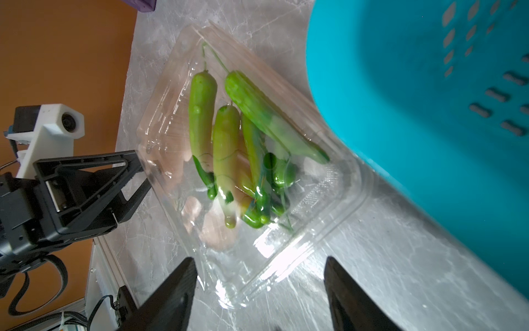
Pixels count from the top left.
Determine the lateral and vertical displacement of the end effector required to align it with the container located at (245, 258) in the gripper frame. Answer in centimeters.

left by 1.6 cm, down by 8.7 cm

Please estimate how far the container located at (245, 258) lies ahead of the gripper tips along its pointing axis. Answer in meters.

0.073 m

